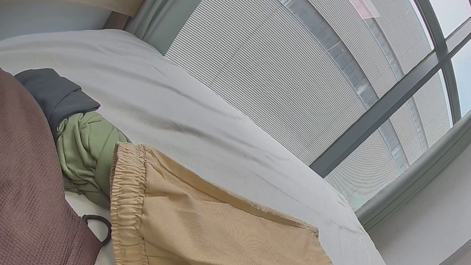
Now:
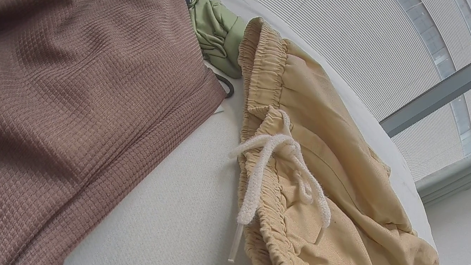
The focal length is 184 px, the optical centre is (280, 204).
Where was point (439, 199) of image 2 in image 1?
[383, 220]
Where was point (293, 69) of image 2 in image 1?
[148, 221]
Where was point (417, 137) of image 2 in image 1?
[349, 170]
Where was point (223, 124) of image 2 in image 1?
out of view
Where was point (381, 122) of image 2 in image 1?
[313, 164]
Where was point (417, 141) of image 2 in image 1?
[351, 174]
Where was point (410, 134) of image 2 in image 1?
[342, 169]
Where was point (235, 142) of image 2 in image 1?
out of view
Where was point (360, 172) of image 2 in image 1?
out of view
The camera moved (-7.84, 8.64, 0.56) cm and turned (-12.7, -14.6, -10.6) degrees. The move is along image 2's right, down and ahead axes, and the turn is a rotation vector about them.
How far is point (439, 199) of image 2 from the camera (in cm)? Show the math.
Same point in image 1: (383, 220)
Lens distortion: too large to triangulate
Depth ≈ 158.0 cm
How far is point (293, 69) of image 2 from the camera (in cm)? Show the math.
Same point in image 1: (148, 221)
Lens distortion: too large to triangulate
Depth ≈ 13.8 cm
